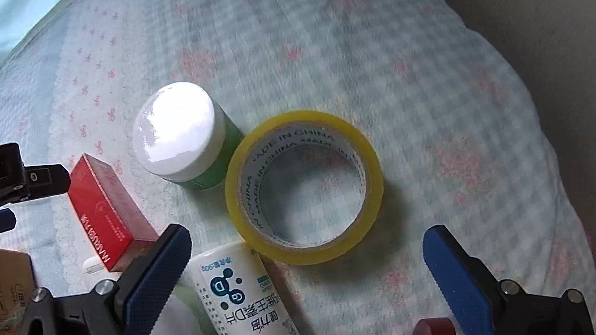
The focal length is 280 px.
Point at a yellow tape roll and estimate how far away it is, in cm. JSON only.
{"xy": [300, 127], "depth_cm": 18.6}
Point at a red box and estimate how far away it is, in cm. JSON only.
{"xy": [119, 230], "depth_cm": 16.5}
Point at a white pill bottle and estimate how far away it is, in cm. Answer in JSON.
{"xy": [256, 329], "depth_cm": 14.1}
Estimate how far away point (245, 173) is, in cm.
18.0
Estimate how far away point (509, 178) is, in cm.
18.8
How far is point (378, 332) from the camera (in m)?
0.17
